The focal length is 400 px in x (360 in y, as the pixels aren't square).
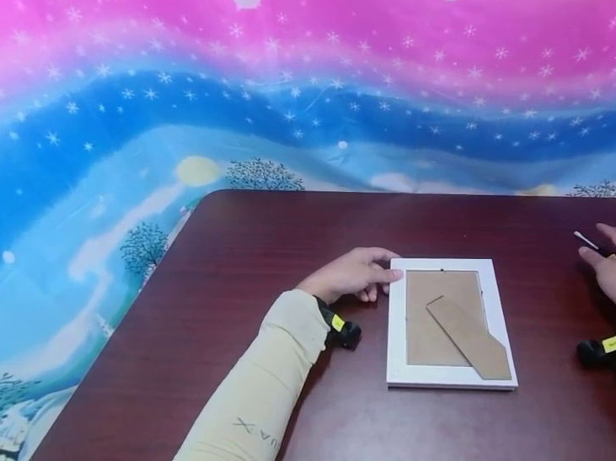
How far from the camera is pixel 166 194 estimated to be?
0.72 metres

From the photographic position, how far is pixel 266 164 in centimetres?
72.6

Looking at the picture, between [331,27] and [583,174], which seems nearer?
[331,27]

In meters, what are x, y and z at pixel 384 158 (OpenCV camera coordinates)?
(0.128, -0.136, 0.657)

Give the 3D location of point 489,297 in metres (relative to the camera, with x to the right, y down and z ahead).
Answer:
(0.242, 0.102, 0.505)

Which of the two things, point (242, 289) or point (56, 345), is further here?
point (242, 289)

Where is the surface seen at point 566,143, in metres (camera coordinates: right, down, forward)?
(0.392, -0.147, 0.541)

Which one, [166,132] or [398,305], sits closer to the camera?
[398,305]

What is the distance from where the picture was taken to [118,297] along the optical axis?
607mm

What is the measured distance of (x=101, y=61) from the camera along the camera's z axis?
0.57 m

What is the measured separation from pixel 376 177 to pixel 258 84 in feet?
0.85

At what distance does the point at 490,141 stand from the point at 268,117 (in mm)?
334

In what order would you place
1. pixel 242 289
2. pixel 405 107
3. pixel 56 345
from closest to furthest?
pixel 56 345, pixel 405 107, pixel 242 289

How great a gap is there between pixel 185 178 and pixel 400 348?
0.49 metres

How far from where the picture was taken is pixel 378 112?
1.913 feet

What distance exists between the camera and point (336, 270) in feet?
1.70

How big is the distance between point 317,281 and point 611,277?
368mm

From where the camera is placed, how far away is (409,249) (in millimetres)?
591

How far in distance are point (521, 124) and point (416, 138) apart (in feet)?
0.51

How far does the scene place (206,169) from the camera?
76.2 centimetres

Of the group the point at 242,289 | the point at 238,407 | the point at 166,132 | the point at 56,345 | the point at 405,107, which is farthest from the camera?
the point at 166,132

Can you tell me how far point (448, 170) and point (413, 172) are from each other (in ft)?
0.20

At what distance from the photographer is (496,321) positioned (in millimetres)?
481
